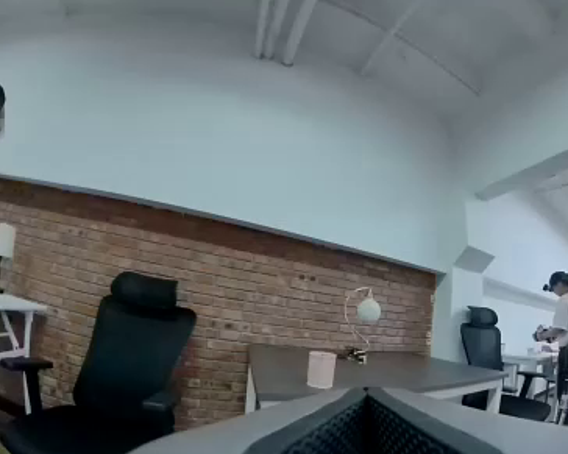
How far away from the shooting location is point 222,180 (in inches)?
57.25

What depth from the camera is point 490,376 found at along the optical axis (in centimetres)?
66.0

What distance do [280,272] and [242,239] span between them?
30.4 centimetres

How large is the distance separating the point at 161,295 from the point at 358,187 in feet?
4.447

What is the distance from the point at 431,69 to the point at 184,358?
9.707 ft

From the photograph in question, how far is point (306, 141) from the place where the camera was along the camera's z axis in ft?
5.434

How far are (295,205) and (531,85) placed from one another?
223.8cm

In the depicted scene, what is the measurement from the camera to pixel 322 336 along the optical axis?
4.525 ft

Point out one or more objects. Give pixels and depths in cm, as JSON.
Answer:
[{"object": "pen holder", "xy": [322, 367], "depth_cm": 63.1}]

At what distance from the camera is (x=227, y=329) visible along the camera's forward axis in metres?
1.311

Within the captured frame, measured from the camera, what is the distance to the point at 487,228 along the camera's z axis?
4.944 feet

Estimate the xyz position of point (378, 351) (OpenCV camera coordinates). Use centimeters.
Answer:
(61.1, 86.0, 137.2)

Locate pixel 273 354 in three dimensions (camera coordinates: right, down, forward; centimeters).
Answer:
(-7.6, 60.8, 105.9)

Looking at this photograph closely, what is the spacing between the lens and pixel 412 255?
153.7cm

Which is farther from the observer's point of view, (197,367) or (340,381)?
(197,367)

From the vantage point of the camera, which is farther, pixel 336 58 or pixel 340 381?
pixel 336 58

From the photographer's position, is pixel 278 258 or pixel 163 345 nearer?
pixel 163 345

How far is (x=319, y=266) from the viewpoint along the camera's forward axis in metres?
1.530
